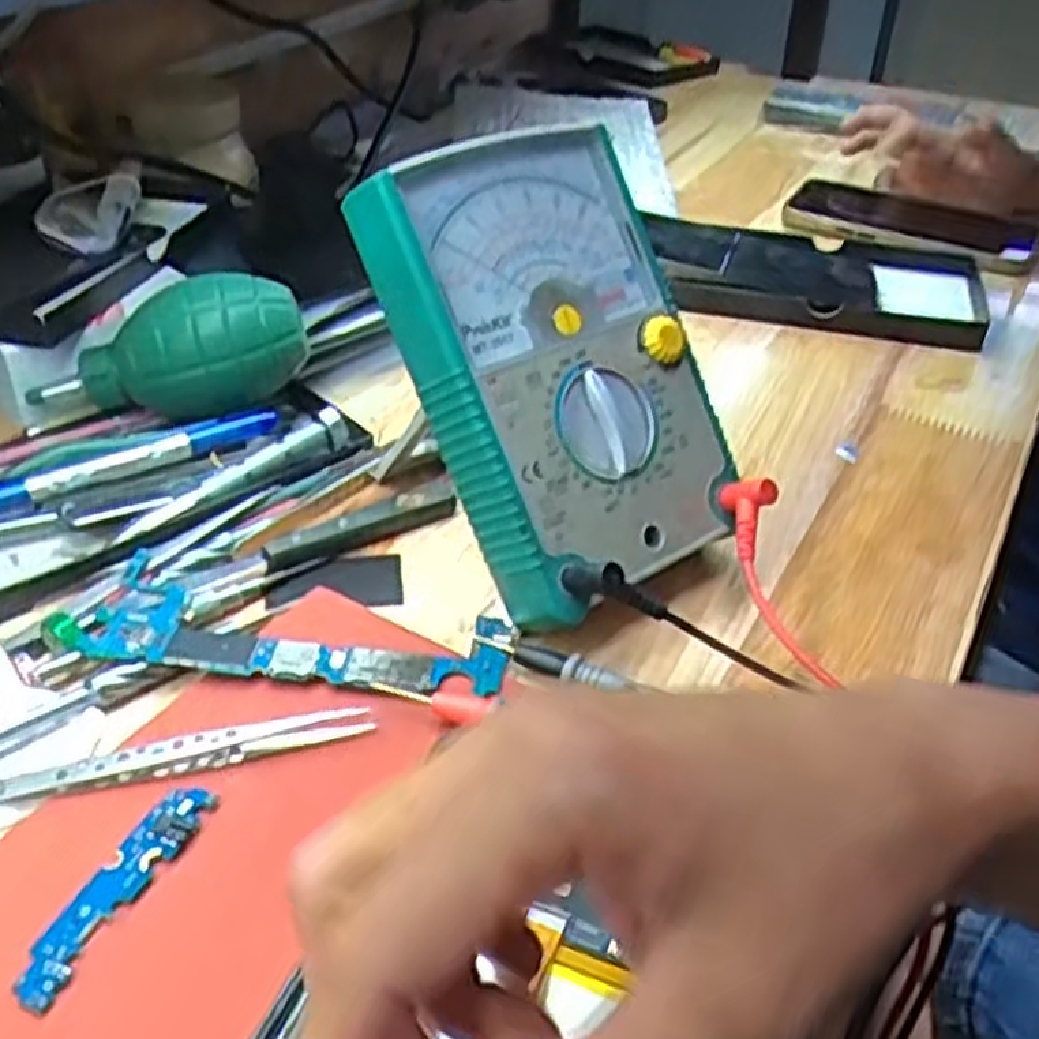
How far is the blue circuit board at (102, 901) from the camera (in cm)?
29.4
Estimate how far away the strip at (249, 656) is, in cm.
37.8
